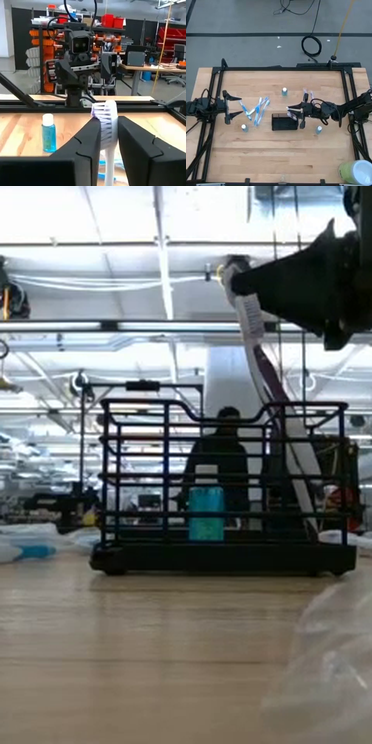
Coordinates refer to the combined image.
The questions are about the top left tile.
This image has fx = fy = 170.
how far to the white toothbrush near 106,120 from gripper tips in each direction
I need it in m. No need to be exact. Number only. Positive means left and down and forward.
[0.00, -0.01, -0.01]

